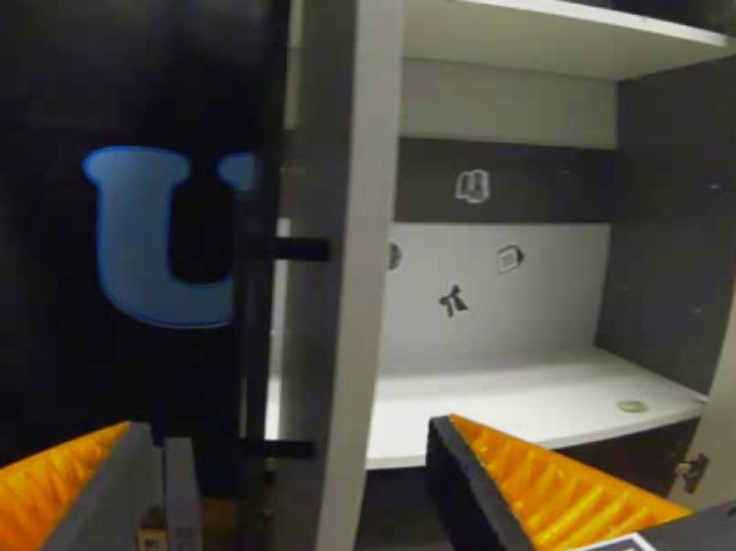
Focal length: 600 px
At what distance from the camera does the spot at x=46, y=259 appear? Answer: 32.4 in
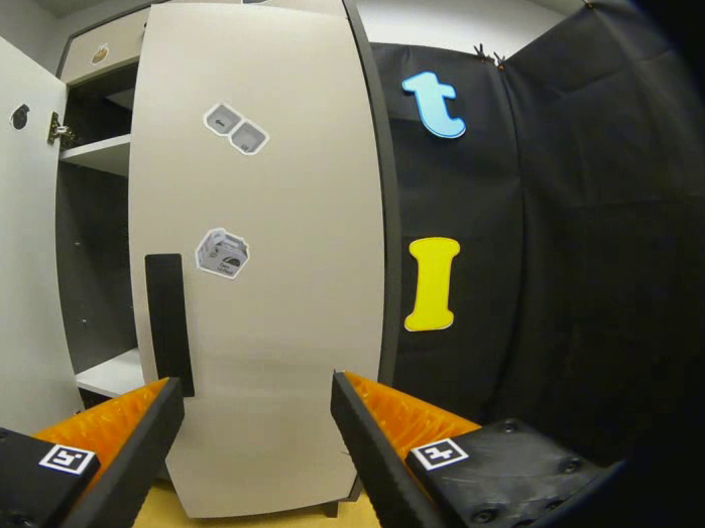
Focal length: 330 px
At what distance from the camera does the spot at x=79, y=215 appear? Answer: 15.5 in
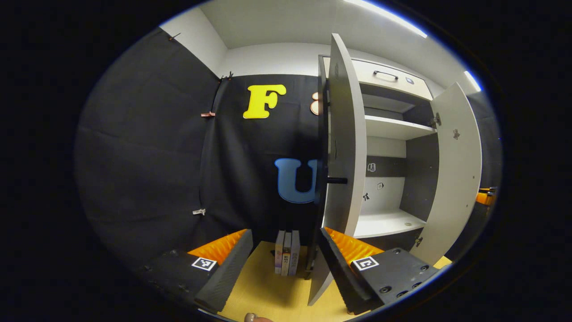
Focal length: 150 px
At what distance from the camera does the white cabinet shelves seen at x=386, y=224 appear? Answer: 17.5 in
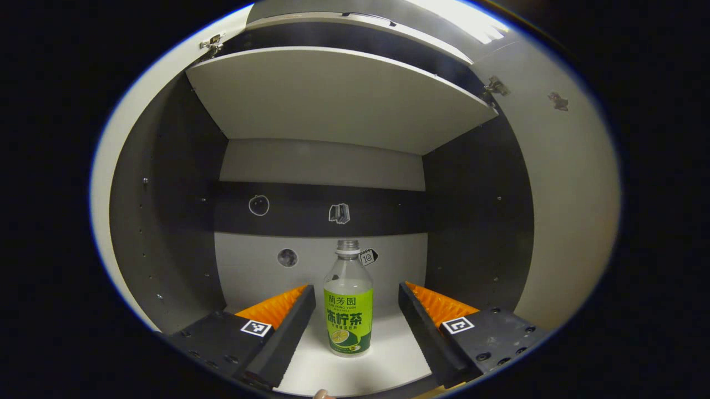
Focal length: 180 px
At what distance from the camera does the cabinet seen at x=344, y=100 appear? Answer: 9.1 in
